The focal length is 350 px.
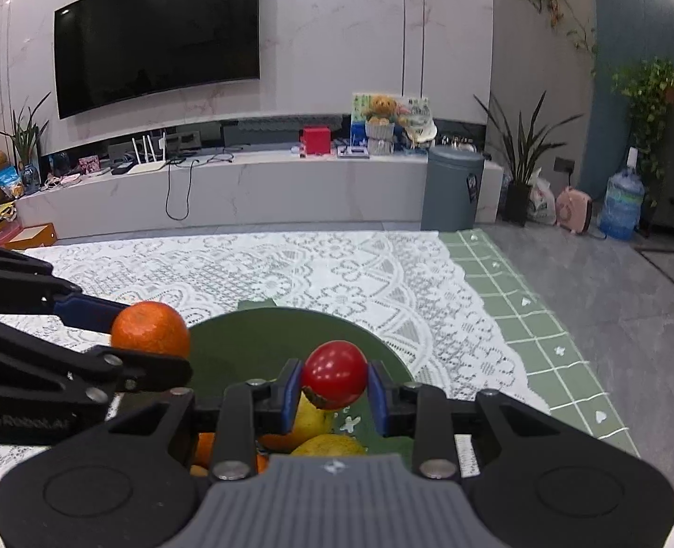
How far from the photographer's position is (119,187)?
1495mm

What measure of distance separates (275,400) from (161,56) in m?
1.865

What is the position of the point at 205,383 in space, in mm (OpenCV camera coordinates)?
(-109, 90, 266)

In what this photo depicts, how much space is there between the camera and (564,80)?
59.53 inches

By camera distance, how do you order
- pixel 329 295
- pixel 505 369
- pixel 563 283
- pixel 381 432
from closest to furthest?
pixel 381 432, pixel 505 369, pixel 329 295, pixel 563 283

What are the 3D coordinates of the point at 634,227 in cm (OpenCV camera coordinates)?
(197.6, -32.6, 170.1)

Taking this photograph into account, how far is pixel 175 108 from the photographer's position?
5.113 feet

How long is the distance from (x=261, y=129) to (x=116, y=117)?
84.8cm

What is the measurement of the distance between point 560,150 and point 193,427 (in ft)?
7.740

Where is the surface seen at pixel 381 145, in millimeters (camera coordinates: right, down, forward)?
(215, -626, 1631)

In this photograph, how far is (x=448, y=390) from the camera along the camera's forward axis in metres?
0.306

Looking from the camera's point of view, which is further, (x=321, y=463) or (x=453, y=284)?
(x=453, y=284)

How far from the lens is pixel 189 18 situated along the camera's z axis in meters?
1.245

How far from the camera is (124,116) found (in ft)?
5.038

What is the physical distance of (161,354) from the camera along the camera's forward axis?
0.141 metres

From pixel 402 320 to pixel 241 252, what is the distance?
283mm

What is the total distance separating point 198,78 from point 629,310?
2197mm

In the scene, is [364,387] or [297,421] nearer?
[364,387]

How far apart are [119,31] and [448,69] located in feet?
5.645

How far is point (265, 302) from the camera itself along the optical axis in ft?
1.381

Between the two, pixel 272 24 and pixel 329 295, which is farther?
pixel 272 24

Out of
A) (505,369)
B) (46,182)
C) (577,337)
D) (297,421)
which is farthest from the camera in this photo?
(46,182)

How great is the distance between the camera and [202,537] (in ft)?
0.120
